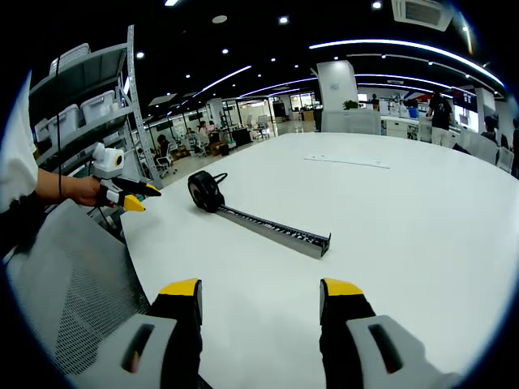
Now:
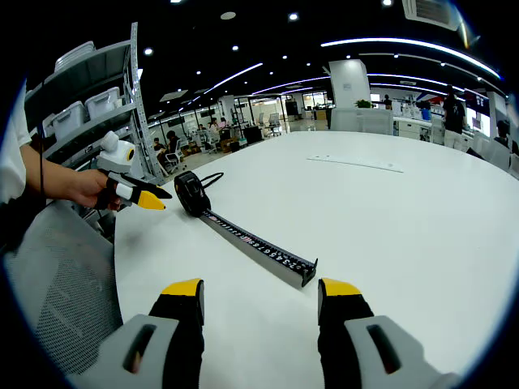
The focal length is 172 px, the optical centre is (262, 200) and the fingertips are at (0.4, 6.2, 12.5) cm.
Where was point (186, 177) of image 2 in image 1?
[201, 175]
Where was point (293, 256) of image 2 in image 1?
[310, 234]
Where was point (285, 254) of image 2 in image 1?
[304, 234]
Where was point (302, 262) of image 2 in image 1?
[318, 237]
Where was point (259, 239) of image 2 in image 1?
[279, 225]
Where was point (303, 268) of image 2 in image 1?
[320, 241]
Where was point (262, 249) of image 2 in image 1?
[283, 232]
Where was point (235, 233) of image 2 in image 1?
[255, 223]
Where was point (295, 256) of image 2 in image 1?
[312, 234]
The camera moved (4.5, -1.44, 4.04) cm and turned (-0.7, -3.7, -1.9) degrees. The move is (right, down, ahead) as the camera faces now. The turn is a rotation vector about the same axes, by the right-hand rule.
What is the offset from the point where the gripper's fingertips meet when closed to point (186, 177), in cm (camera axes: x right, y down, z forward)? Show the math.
Match in image 1: (201, 175)
Lens distortion: too large to triangulate
Depth by eye ≈ 31.4 cm
Right of the camera ≈ -15.1 cm
Down from the camera ≈ -4.7 cm
Offset = (right, down, depth) − fingertips = (-15.1, -4.7, 31.4) − (0.4, 6.2, 12.5) = (-15.5, -10.9, 18.9) cm
Between the fingers? no
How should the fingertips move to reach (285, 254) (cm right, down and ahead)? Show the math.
Match in image 1: (304, 234)
Lens distortion: small
Corrected for the turn = (304, 234) rotated by (0.7, 3.7, 1.9) degrees = (315, 234)
Parallax in x = 315 − 285 = 30 px
Pixels from centre = 315 − 262 = 53 px
Depth = (focal length × move right − pixels from centre × move ahead) ÷ parallax = (172 × 4.5 − 53 × 4.04) ÷ 30 = (774 − 214.12) ÷ 30 = 559.88 ÷ 30 = 18.7 cm
Right of the camera ≈ 2.7 cm
Down from the camera ≈ 6.2 cm
Offset = (right, down, depth) − fingertips = (2.7, 6.2, 18.7) − (0.4, 6.2, 12.5) = (2.3, 0.0, 6.2) cm
Between the fingers? no
